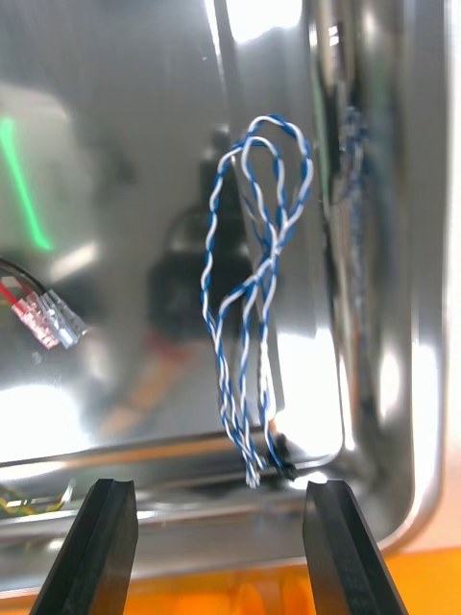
Relative to the camera, the spot at (232, 540) sits at a depth of 161 millimetres.
The distance from the camera to the spot at (213, 472) is 174 millimetres.
The z-distance from the camera to the spot at (194, 458) is 171 millimetres.
The spot at (366, 433) sits 158 millimetres from the camera.
